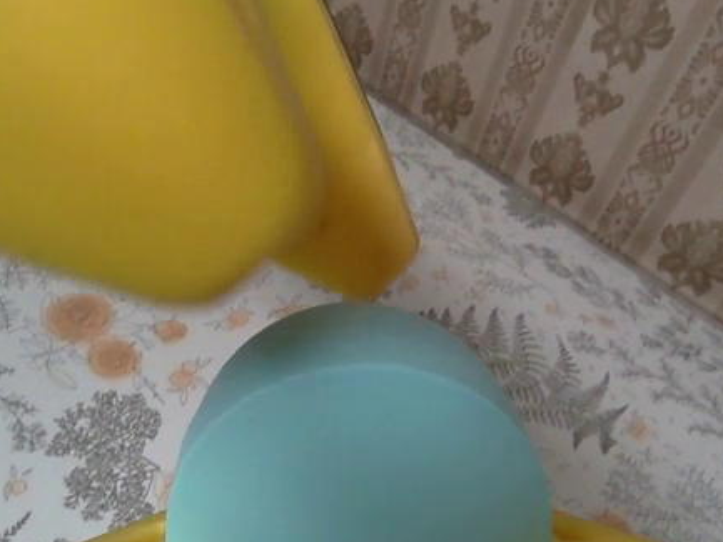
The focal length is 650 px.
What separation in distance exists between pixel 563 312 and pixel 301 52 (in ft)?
1.380

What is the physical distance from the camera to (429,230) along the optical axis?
0.536 m

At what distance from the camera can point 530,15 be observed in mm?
578

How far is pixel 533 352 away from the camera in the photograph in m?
0.458

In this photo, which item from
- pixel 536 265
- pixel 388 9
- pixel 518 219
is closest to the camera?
pixel 536 265

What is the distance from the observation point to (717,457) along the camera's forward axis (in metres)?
0.420

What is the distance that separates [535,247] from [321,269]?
46.1 cm

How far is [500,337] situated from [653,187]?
21.1 cm

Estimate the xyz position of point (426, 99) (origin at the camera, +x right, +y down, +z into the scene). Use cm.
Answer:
(6.8, -18.0, 69.3)

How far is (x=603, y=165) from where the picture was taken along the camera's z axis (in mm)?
580

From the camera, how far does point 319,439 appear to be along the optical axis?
58 mm

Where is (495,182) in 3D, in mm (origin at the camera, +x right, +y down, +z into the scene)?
(123, -81, 609)

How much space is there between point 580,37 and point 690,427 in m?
0.325

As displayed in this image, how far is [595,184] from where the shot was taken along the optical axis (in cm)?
59.3

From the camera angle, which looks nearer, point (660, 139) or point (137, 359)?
point (137, 359)

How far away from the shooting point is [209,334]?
0.412 metres

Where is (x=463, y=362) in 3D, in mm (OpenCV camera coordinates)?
(10, 10, 67)

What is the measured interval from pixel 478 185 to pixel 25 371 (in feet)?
1.318

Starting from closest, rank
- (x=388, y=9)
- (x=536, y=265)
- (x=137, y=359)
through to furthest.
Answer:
(x=137, y=359) < (x=536, y=265) < (x=388, y=9)

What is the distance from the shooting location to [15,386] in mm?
358

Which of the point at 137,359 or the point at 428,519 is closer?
the point at 428,519

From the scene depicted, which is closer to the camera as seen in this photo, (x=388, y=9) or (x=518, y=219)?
(x=518, y=219)

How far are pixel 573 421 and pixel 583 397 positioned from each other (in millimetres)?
24
